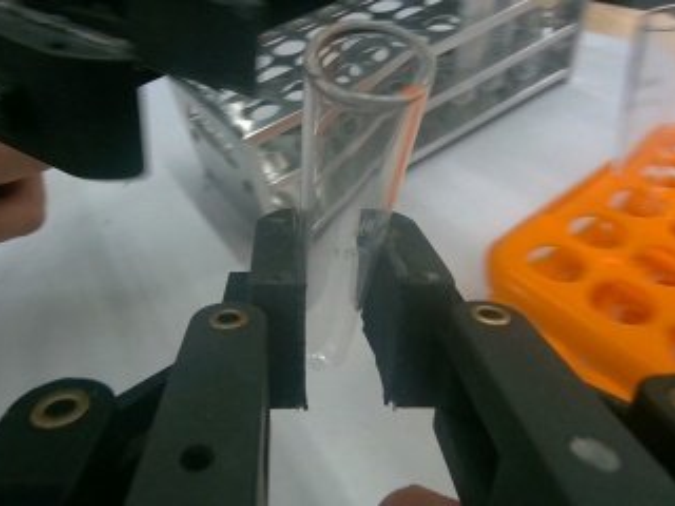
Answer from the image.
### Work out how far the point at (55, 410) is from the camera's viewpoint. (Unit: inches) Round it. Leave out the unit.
2

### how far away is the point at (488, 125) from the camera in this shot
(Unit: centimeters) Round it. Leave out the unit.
31

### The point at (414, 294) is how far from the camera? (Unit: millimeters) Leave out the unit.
80

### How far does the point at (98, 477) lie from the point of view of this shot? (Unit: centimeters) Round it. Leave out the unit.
5

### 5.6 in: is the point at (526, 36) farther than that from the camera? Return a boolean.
True

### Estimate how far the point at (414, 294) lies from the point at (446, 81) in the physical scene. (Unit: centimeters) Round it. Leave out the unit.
22

